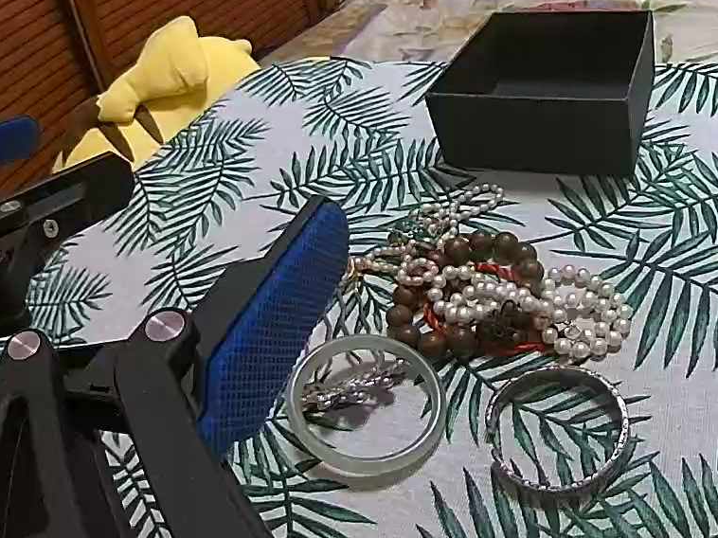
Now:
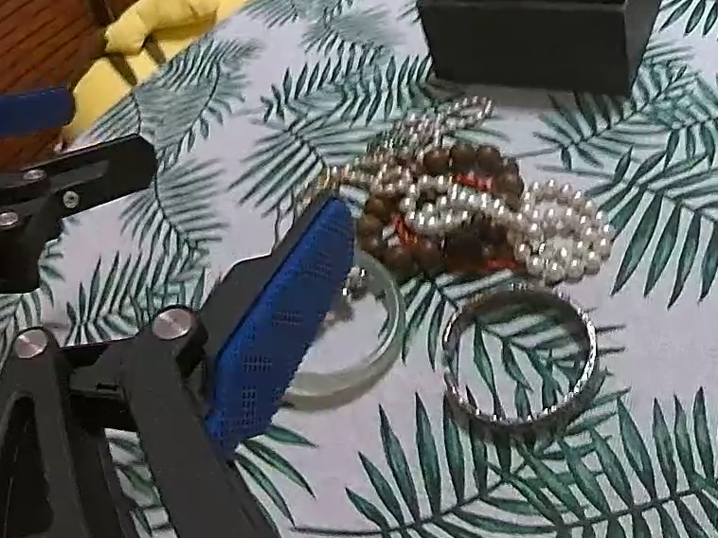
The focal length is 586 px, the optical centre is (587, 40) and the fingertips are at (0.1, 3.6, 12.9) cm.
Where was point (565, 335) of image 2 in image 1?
[596, 407]
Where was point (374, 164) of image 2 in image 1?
[396, 253]
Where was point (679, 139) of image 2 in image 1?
[683, 218]
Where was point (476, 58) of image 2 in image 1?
[485, 145]
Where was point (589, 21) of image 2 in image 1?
[594, 110]
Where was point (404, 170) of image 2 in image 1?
[429, 260]
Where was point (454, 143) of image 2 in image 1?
[472, 231]
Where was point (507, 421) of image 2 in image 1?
[552, 488]
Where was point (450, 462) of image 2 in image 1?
[504, 528]
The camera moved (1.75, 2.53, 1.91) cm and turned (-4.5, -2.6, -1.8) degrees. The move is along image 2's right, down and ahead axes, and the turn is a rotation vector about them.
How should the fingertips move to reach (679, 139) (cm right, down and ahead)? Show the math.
Match in image 1: (683, 218)
Lens distortion: too large to triangulate
Estimated depth ≈ 29.8 cm
Right of the camera = (x - centre x) · depth / focal length = (679 - 587) · 29.8 / 586 = 4.7 cm
Down from the camera = (y - centre y) · depth / focal length = (139 - 40) · 29.8 / 586 = 5.0 cm
From the fingertips = (right, down, depth) - fingertips = (4.7, 5.0, 29.8) - (0.1, 3.6, 12.9) = (4.6, 1.4, 16.9) cm
Would closing now pinch that exact spot? no
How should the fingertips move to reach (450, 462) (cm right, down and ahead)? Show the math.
Match in image 1: (504, 528)
Lens distortion: significant, but it mostly cancels in the depth
With the camera's turn undone = (504, 528) rotated by (4.5, 2.6, 1.8) degrees = (521, 450)
Parallax in x = 521 - 450 = 71 px
Pixels from centre = 521 - 587 = -66 px
Depth = (focal length · move right - pixels from centre · move ahead) / parallax = (586 · 1.75 - (-66) · 1.91) / 71 = (1025.5 - (-126.06)) / 71 = 1151.56 / 71 = 16.2 cm
Right of the camera ≈ -4.8 cm
Down from the camera ≈ 14.8 cm
From the fingertips = (right, down, depth) - fingertips = (-4.8, 14.8, 16.2) - (0.1, 3.6, 12.9) = (-4.9, 11.2, 3.3) cm
Would closing now pinch that exact spot? no
